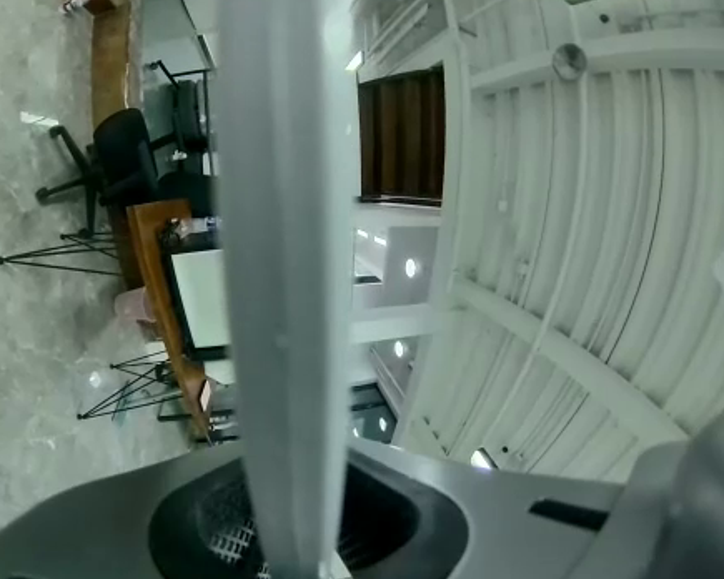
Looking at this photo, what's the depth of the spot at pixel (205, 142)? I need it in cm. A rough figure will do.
Somewhere near 205 centimeters.

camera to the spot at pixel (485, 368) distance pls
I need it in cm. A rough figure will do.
It's about 212 centimeters away.

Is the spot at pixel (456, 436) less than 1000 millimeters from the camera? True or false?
false

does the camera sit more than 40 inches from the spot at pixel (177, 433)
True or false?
true

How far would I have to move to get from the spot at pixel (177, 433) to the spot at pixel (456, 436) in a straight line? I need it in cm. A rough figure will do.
About 286 centimeters.

